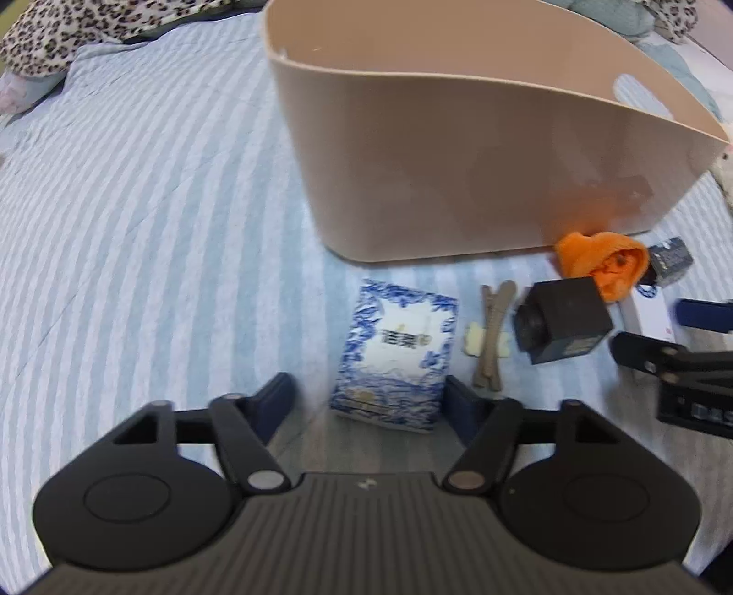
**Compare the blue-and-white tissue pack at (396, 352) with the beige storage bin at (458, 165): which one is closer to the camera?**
the beige storage bin

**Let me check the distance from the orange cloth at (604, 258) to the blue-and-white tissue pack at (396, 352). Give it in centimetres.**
around 13.2 cm

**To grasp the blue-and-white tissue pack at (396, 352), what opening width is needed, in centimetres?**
around 4.6 cm

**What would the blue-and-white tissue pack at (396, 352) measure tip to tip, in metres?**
around 0.064 m

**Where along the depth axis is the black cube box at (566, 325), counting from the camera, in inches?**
around 5.6 in

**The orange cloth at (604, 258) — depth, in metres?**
around 0.161 m

